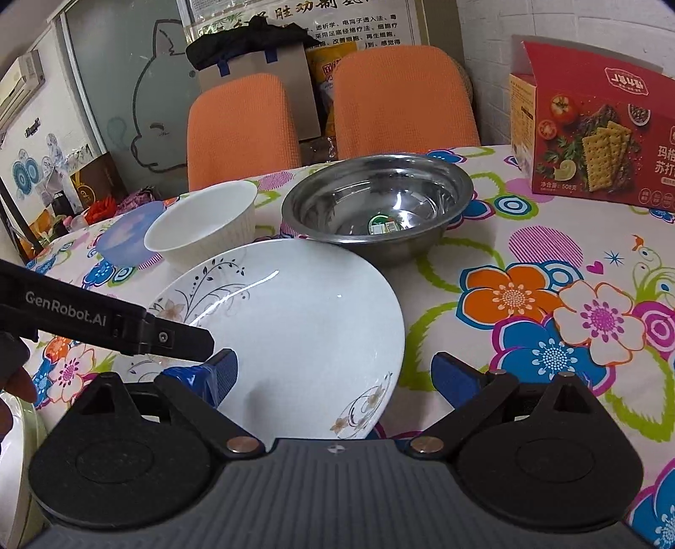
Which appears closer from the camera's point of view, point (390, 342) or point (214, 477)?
point (214, 477)

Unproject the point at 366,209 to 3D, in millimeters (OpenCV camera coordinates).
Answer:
(26, -60, 280)

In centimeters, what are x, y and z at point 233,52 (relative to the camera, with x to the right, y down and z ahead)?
(-36.9, -79.2, 86.6)

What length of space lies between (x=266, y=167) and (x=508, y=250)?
0.722m

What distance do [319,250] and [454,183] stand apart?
11.3 centimetres

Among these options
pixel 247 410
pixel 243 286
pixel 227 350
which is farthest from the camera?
pixel 243 286

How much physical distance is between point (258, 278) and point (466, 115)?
2.470ft

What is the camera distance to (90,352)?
220 millimetres

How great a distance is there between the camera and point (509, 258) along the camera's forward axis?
20.9 centimetres

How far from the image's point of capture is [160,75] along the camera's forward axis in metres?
1.097

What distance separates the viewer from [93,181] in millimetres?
1259

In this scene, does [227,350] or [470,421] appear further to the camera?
[227,350]

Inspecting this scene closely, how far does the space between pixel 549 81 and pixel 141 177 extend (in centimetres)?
185.7

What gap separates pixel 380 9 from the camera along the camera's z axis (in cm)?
87.2

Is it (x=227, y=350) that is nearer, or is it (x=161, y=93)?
(x=227, y=350)

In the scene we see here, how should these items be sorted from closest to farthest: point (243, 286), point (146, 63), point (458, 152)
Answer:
point (243, 286) → point (458, 152) → point (146, 63)

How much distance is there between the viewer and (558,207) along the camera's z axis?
0.244m

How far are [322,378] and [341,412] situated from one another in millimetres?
30

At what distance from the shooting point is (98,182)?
128.4 cm

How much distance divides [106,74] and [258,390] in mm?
1839

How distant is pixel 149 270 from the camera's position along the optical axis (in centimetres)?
30.3

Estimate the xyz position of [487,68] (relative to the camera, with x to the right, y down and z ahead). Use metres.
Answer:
(0.484, -0.671, 0.768)

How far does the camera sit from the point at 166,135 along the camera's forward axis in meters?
1.313
